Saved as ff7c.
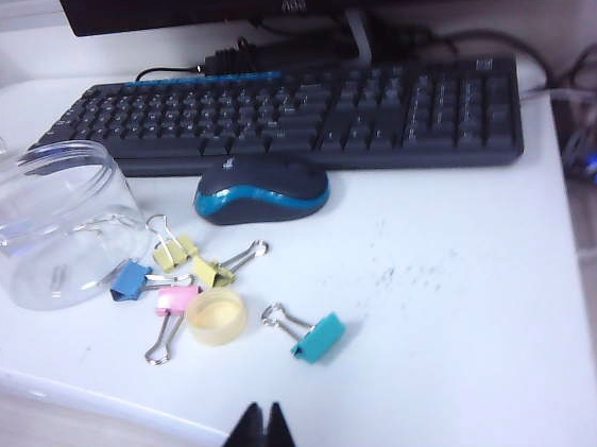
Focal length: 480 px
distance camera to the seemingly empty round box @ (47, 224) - 292 mm.
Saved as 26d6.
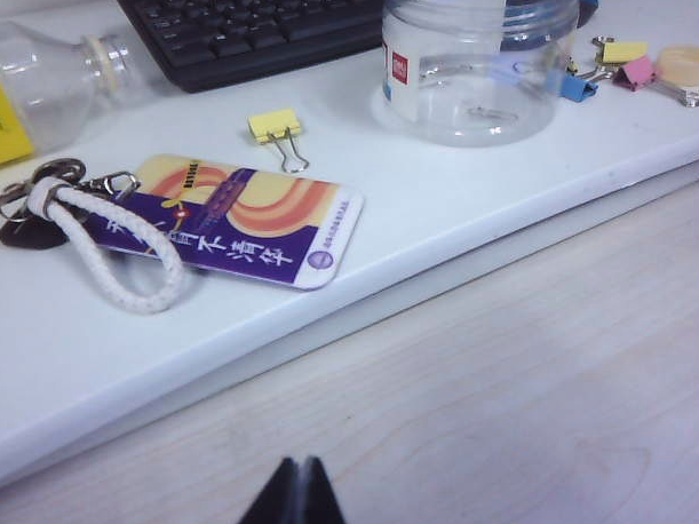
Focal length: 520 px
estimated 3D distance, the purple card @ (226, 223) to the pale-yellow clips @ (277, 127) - 84 mm.
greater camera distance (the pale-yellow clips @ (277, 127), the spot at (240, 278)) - The pale-yellow clips @ (277, 127).
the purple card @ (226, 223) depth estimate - 224 mm.
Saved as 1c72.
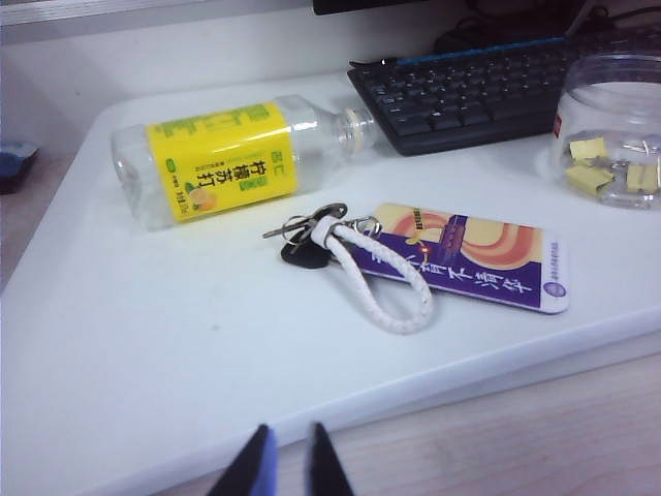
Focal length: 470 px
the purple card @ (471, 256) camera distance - 254 mm.
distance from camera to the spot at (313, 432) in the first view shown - 211 mm.
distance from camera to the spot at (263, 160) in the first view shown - 342 mm.
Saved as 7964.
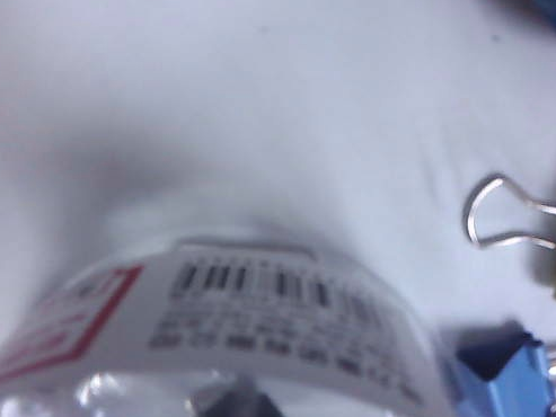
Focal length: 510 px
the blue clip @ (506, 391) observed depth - 96 mm.
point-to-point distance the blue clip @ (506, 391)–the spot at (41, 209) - 93 mm.
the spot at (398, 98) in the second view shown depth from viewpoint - 279 mm.
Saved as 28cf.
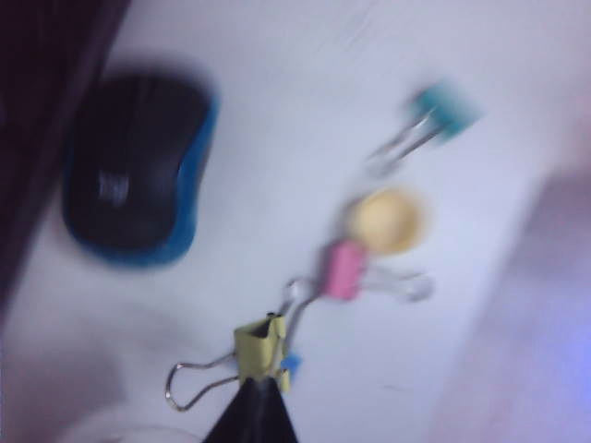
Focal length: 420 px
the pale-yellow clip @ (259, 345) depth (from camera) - 113 mm.
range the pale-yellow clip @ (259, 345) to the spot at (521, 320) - 199 mm.
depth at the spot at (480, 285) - 197 mm.
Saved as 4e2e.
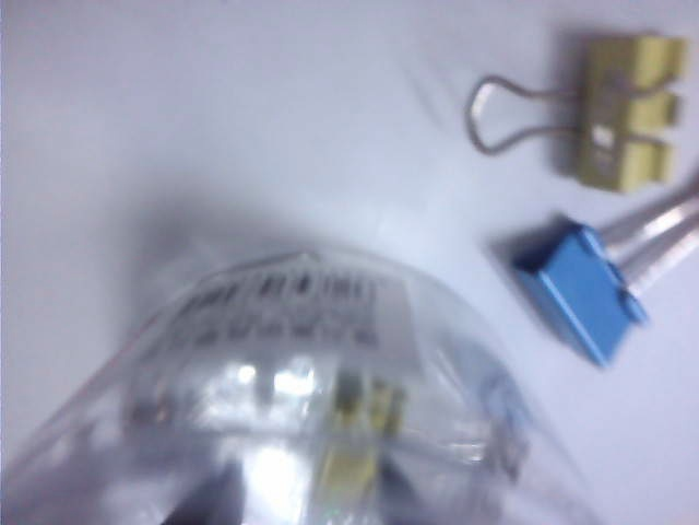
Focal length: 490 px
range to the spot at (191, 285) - 106 mm.
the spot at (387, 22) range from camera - 88 mm.
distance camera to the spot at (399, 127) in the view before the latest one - 203 mm.
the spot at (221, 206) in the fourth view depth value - 95 mm.
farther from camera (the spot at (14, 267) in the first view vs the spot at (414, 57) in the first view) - The spot at (414, 57) in the first view.
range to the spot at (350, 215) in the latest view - 100 mm.
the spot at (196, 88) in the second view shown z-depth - 331 mm.
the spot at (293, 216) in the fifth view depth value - 196 mm.
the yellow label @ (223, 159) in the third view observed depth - 291 mm.
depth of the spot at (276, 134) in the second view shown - 285 mm.
